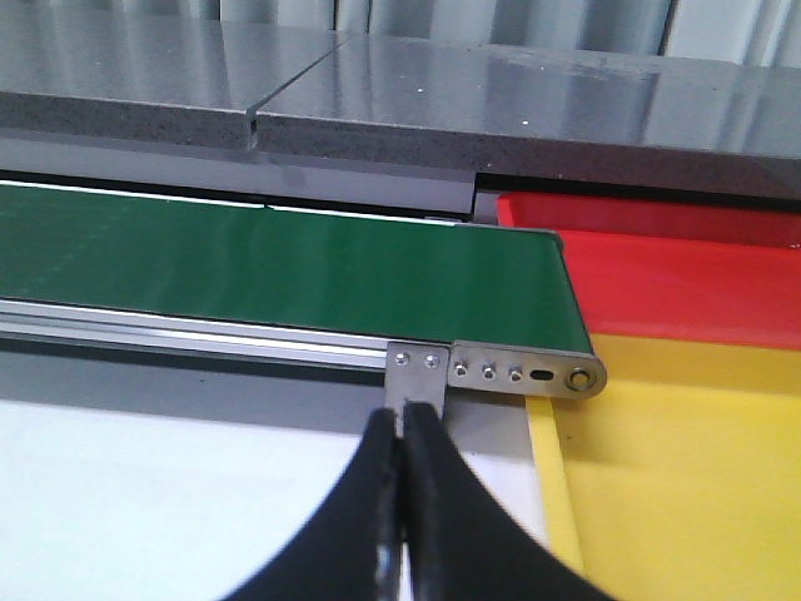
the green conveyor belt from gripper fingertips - 262 mm
